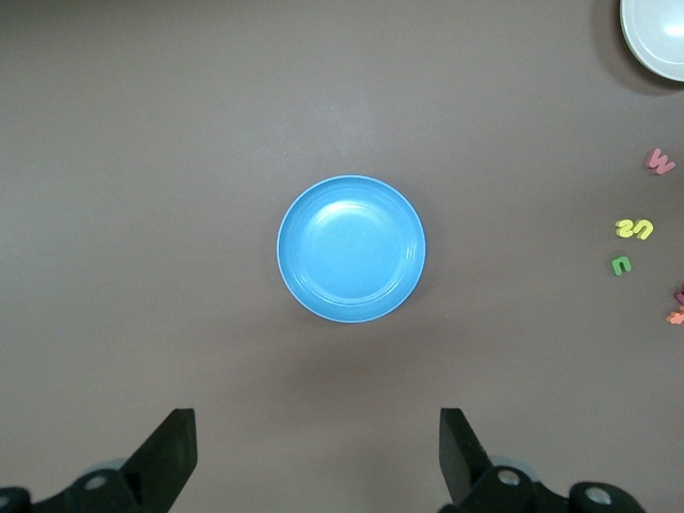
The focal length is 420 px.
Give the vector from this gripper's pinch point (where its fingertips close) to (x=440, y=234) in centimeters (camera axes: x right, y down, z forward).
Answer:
(14.2, -9.9, 40.7)

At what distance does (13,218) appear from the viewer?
1.850ft

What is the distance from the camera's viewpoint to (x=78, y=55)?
53.4cm

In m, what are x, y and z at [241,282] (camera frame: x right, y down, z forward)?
(-0.146, 0.030, 0.579)

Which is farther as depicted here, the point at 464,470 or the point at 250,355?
the point at 250,355

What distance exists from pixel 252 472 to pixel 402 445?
22.9 centimetres

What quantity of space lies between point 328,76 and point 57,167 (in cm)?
38.5

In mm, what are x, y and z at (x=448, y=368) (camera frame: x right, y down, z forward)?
(149, 155, 598)

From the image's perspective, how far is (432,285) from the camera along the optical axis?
581mm

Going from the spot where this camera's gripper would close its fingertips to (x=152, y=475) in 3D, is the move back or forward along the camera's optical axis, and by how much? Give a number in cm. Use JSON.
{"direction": "back", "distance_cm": 4.7}

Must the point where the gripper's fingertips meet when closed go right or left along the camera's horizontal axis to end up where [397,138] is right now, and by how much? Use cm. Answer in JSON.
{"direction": "right", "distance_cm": 7.9}

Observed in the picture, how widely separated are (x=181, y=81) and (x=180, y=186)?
13.6cm

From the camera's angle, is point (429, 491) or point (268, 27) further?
point (429, 491)

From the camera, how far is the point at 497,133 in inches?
21.75

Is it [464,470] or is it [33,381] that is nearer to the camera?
[464,470]

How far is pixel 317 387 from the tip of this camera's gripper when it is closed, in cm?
45.4

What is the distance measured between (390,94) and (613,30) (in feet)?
0.988

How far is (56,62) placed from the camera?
53.6cm

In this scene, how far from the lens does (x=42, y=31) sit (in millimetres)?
530

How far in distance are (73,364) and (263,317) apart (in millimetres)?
287

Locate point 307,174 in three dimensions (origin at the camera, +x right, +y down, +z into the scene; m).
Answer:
(-0.051, -0.117, 0.559)

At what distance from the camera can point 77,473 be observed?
0.618 meters

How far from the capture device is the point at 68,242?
56.9cm

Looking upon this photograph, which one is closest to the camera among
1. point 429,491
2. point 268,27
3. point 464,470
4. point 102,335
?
point 464,470

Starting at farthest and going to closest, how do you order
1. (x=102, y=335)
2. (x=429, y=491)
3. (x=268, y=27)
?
(x=429, y=491) → (x=102, y=335) → (x=268, y=27)

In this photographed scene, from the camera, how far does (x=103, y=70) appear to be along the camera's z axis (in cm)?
53.7

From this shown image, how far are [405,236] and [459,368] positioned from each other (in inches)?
8.22
